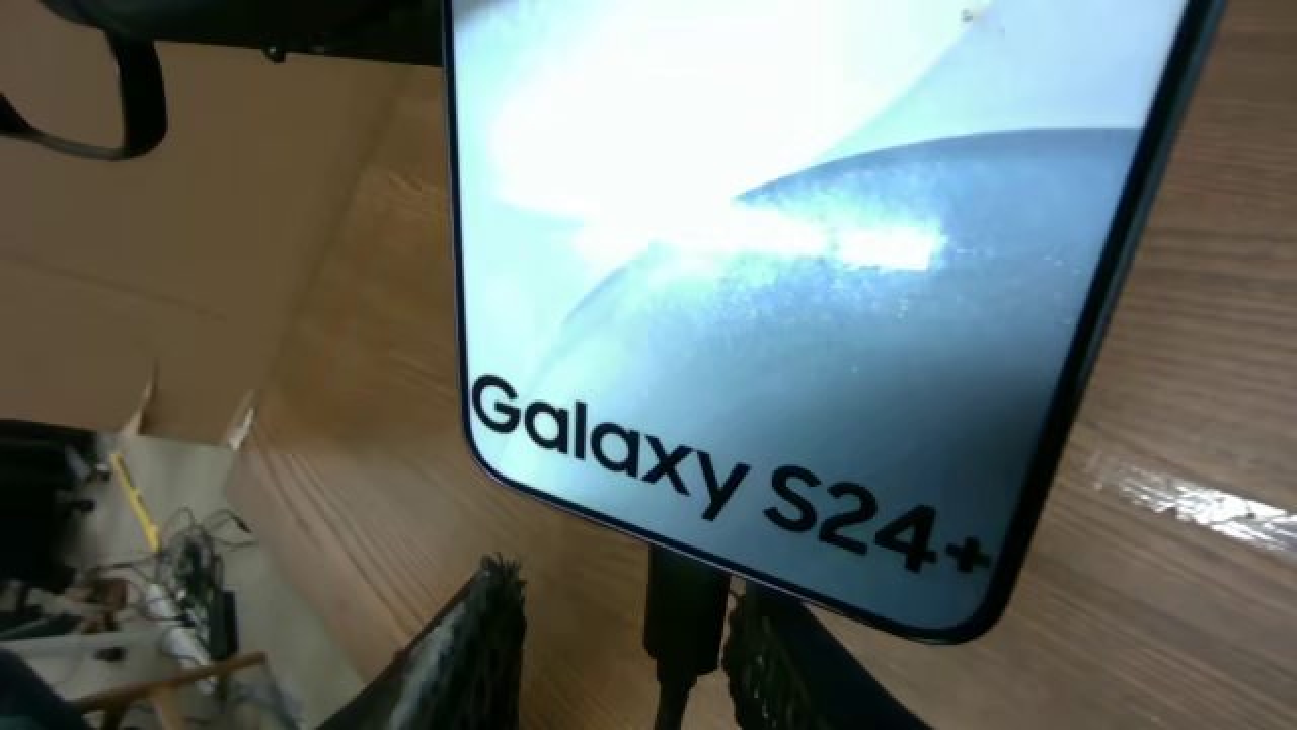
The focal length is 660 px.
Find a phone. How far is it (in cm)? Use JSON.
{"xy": [803, 195], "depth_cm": 6.6}
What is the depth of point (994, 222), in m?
0.060
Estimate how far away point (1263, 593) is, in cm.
28.0
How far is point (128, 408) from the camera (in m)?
0.698
